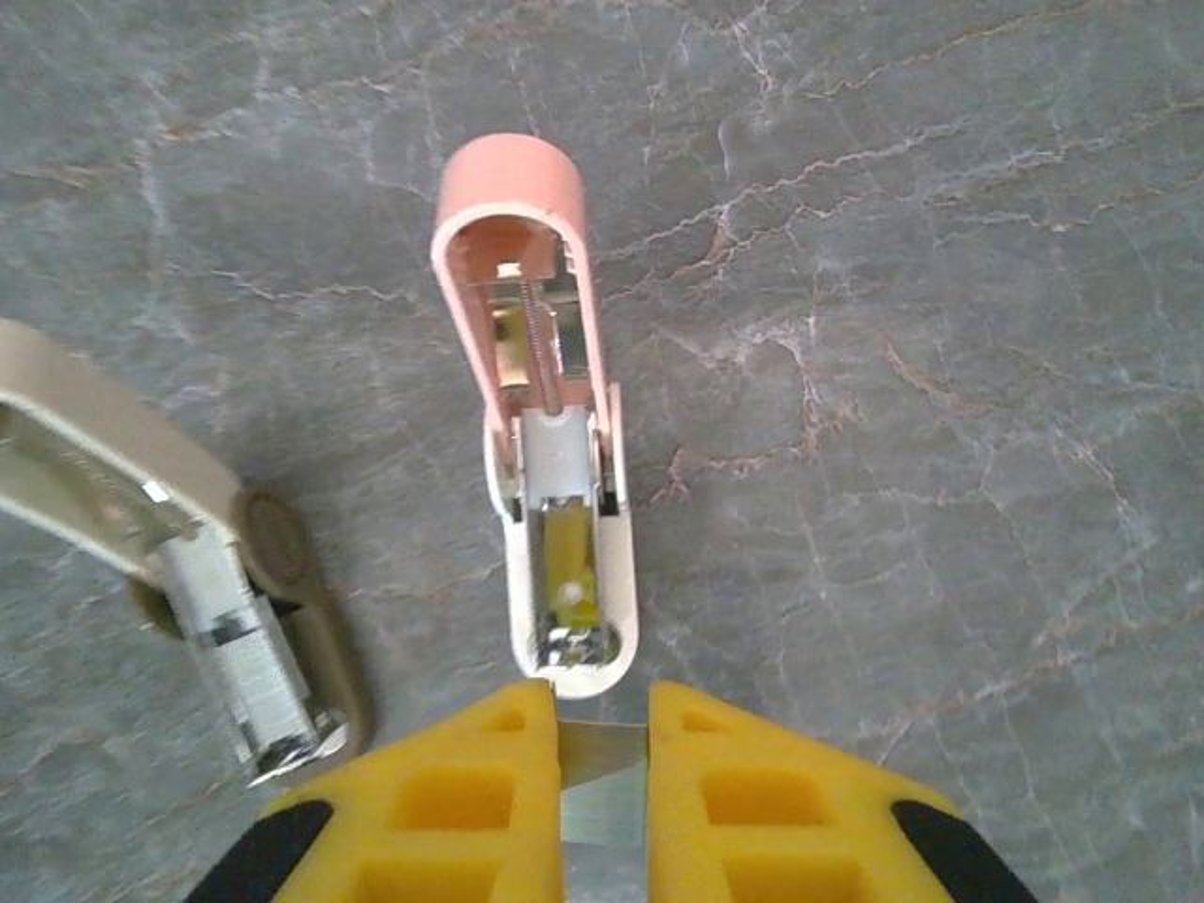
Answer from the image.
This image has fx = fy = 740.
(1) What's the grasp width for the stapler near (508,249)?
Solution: I'd estimate 3 cm.
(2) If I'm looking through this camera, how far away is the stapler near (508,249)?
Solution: I'd say 10 cm.
